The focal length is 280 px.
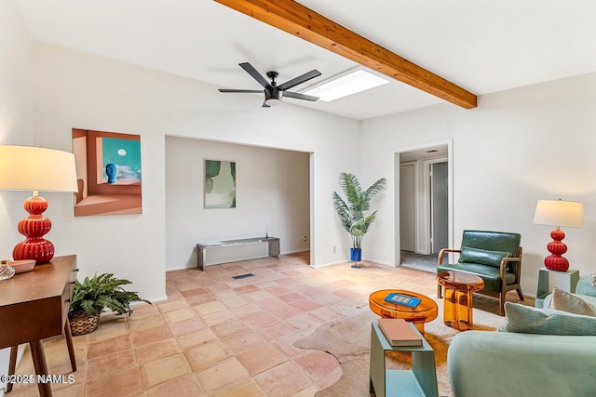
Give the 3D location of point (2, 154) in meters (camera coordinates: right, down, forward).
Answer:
(-1.76, -0.26, 1.65)

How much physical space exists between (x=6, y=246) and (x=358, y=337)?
3.00 meters

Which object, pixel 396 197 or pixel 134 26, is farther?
pixel 396 197

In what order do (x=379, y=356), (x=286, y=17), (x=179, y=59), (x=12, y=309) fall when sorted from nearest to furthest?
(x=12, y=309) → (x=379, y=356) → (x=286, y=17) → (x=179, y=59)

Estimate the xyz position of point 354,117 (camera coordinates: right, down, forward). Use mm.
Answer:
(1189, -1710, 5855)

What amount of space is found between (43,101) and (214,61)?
6.07ft

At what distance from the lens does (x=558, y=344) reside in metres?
1.21

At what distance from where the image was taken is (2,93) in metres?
2.02

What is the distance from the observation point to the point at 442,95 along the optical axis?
385cm

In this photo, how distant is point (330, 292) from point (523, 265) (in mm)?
2765

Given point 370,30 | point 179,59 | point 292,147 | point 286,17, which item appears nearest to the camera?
point 286,17

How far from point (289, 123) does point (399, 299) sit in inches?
139

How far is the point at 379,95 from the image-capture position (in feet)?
14.6

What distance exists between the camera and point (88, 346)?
255 centimetres

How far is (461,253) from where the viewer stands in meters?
3.94

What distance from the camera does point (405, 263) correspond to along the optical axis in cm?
568

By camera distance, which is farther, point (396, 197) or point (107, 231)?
point (396, 197)

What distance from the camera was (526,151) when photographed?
391 centimetres

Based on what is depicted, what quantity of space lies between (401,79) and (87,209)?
3.97 metres

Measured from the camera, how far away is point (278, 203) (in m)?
6.52

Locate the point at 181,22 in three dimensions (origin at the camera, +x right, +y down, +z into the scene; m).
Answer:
(-1.08, -1.63, 2.57)

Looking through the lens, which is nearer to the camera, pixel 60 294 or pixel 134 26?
pixel 60 294

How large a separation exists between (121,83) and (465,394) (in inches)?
169
